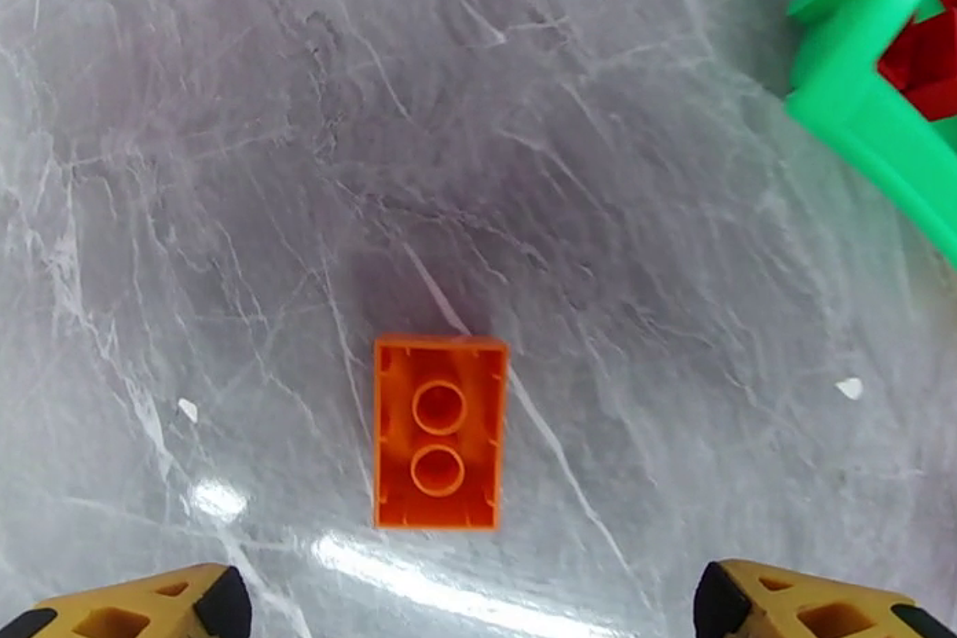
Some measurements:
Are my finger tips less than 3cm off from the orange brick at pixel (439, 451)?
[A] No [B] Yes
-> A
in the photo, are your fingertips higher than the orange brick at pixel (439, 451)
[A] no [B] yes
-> A
